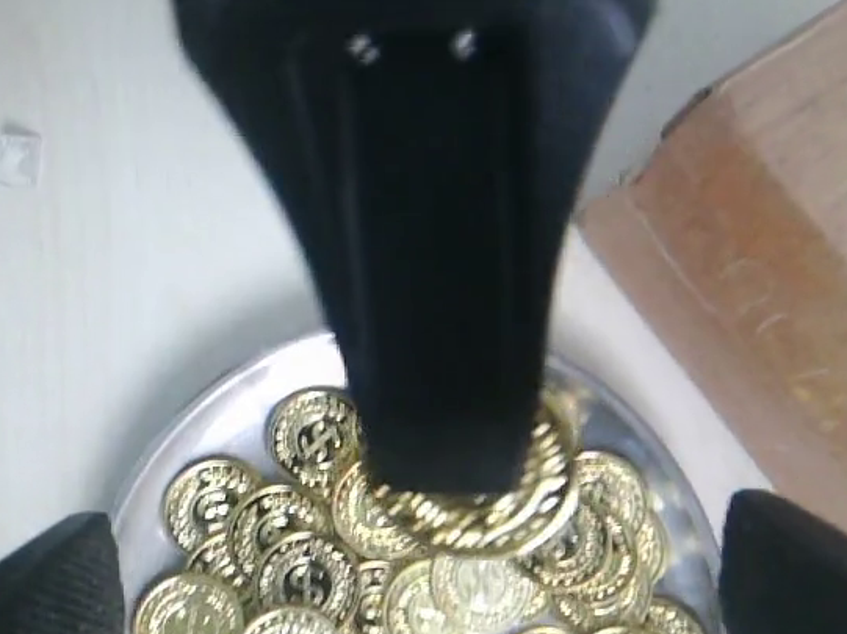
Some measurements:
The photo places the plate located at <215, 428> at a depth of 25.9 centimeters.
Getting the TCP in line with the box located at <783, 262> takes 9.4 centimeters to the right and 2.4 centimeters up.
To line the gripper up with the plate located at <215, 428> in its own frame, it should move 6.4 centimeters to the left and 4.4 centimeters down.
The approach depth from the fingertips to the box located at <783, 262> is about 8.8 centimeters.
